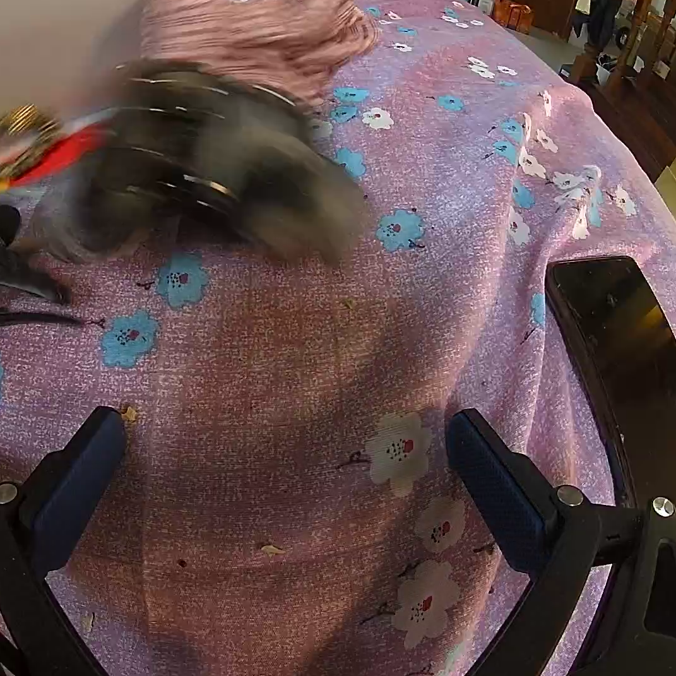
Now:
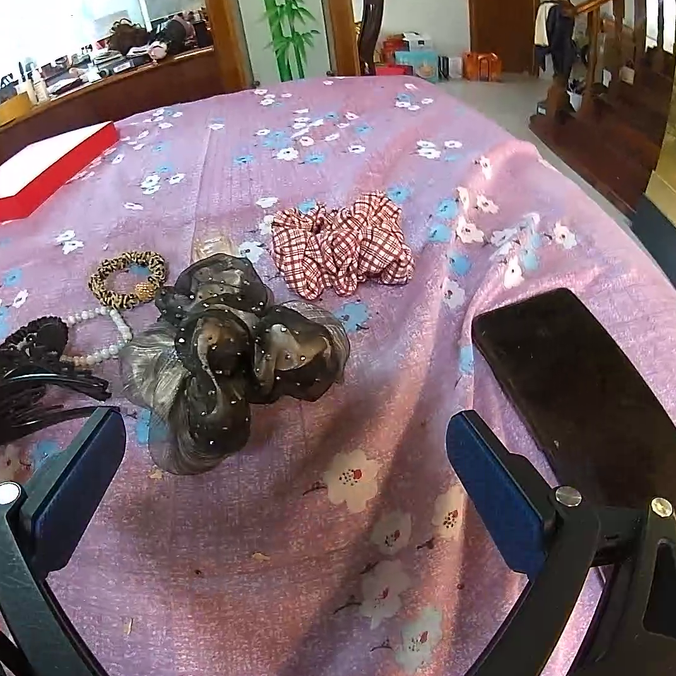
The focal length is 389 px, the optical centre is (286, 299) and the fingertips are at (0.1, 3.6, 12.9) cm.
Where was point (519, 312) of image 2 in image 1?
[591, 271]
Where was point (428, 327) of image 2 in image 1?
[497, 261]
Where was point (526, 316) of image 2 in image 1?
[598, 277]
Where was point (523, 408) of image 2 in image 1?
[592, 385]
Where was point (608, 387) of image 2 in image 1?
[665, 382]
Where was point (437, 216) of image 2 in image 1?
[506, 133]
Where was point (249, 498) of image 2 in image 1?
[258, 464]
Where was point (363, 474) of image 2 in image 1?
[415, 447]
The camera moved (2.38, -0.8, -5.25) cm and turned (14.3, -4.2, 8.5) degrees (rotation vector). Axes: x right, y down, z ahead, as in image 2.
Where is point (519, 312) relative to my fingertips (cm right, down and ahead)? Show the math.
Same point in image 1: (591, 271)
Lens distortion: too large to triangulate
Depth by eye ≈ 17.9 cm
Right of the camera ≈ 12.4 cm
Down from the camera ≈ 0.7 cm
From the fingertips = (right, down, depth) - fingertips = (12.4, 0.7, 17.9) - (0.1, 3.6, 12.9) = (12.3, -2.9, 5.0) cm
Between the fingers? no
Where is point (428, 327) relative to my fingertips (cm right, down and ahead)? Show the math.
Same point in image 1: (497, 261)
Lens distortion: too large to triangulate
Depth by eye ≈ 18.7 cm
Right of the camera ≈ 7.2 cm
Down from the camera ≈ 1.4 cm
From the fingertips = (right, down, depth) - fingertips = (7.2, 1.4, 18.7) - (0.1, 3.6, 12.9) = (7.1, -2.2, 5.8) cm
Between the fingers? no
